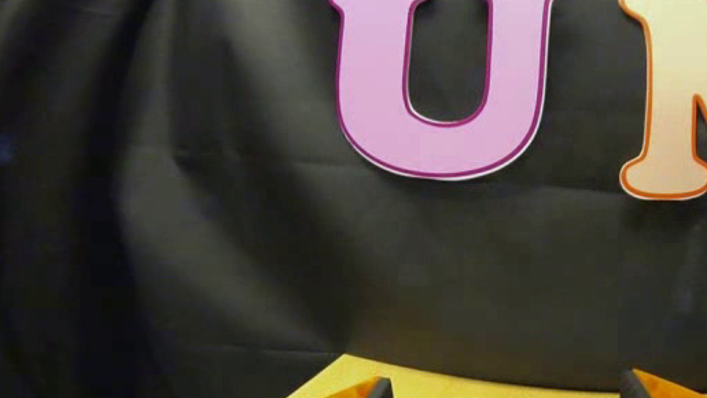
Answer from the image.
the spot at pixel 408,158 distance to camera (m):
0.51
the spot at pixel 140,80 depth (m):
0.69
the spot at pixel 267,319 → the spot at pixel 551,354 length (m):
0.40
